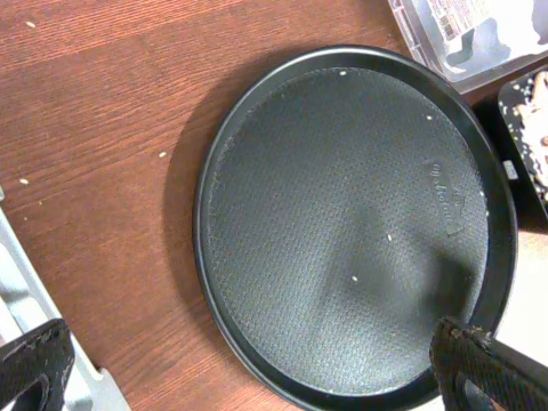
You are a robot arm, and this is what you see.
distance from camera to the spot at x=41, y=27? Round it.
Relative to the camera, the spot at x=41, y=27 sits at a depth of 30 cm.
what's the real distance the spot at x=170, y=319 to the spot at x=465, y=262
Round it.
The straight-line distance between the spot at x=170, y=319 and the spot at x=465, y=262 is 32 cm.
How far away from the viewer does the spot at x=477, y=158 sit? Round it.
The distance from the camera to the spot at x=477, y=158 is 44 cm.
Quick one: depth of the spot at x=183, y=81? Round it.
The distance from the camera to the spot at x=183, y=81 is 34 cm.
Quick one: depth of the spot at x=170, y=319? Round it.
The distance from the camera to the spot at x=170, y=319 comes out to 31 cm.
